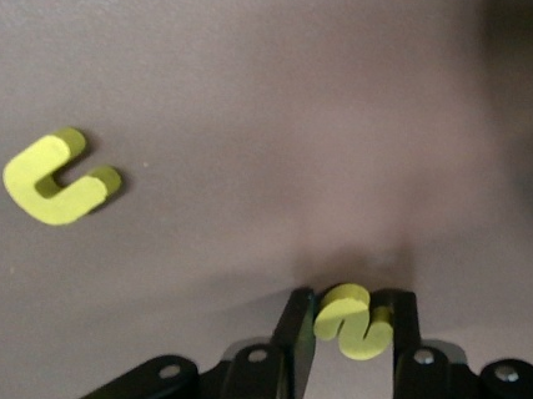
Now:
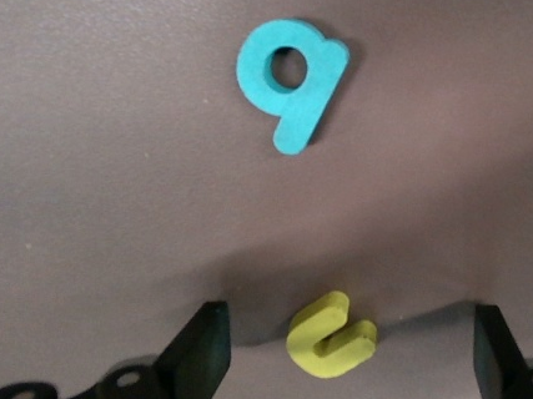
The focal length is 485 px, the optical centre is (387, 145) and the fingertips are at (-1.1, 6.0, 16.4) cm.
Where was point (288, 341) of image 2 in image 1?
[6, 175]
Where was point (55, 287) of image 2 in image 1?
out of view
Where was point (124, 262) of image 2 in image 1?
out of view
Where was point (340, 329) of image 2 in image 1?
[65, 165]
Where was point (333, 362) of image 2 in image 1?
[61, 205]
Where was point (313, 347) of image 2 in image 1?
[35, 185]
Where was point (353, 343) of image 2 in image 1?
[82, 183]
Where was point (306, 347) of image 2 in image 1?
[26, 183]
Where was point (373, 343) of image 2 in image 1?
[105, 185]
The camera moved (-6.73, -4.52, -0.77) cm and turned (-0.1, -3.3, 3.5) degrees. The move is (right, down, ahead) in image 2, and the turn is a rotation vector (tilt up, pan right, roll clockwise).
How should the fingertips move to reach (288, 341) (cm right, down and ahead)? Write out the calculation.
In image 1: (6, 175)
Lens distortion: small
With the camera's turn undone = (6, 175) rotated by (0.1, 3.3, -3.5) degrees = (52, 194)
Disparity in x = 52 - 288 = -236 px
Pixels from centre = 52 - 387 = -335 px
Depth = (focal length * move right - pixels from centre * move ahead) / disparity = (485 * (-6.73) - (-335) * (-0.77)) / (-236) = (-3264.05 - 257.95) / (-236) = -3522 / (-236) = 14.9 cm
Right of the camera = (x - centre x) * depth / focal length = (288 - 387) * 14.9 / 485 = -3.0 cm
Down from the camera = (y - centre y) * depth / focal length = (341 - 145) * 14.9 / 485 = 6.0 cm
Offset = (right, down, depth) - fingertips = (-3.0, 6.0, 14.9) - (-1.1, 6.0, 16.4) = (-1.9, 0.0, -1.5) cm
Would the fingertips close on that exact spot? yes
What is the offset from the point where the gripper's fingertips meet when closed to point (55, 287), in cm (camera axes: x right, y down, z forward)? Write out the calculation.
In image 1: out of view, so can't triangulate
Depth by eye: about 14.8 cm
Right of the camera: about -10.3 cm
Down from the camera: about 4.4 cm
Offset = (right, down, depth) - fingertips = (-10.3, 4.4, 14.8) - (-1.1, 6.0, 16.4) = (-9.2, -1.6, -1.6) cm
Would the fingertips close on that exact spot? no
